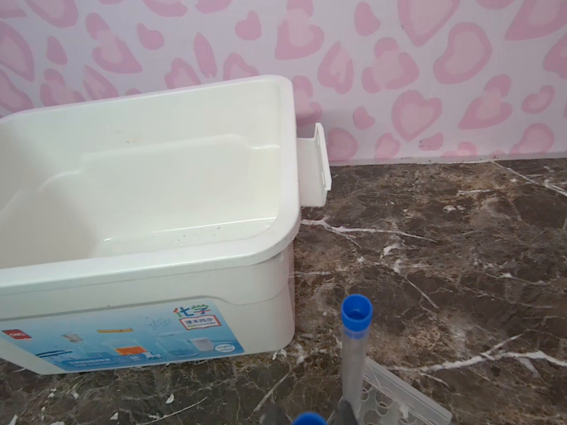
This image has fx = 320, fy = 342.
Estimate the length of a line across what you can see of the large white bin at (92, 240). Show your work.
Physical span ≈ 25.9 cm
Opposite edges: (75, 105), (106, 368)
Span in pixels = sqrt((106 - 75)^2 + (368 - 105)^2) = 265 px
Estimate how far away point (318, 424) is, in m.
0.092
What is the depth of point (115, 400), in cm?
31.0
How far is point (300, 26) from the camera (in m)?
0.423
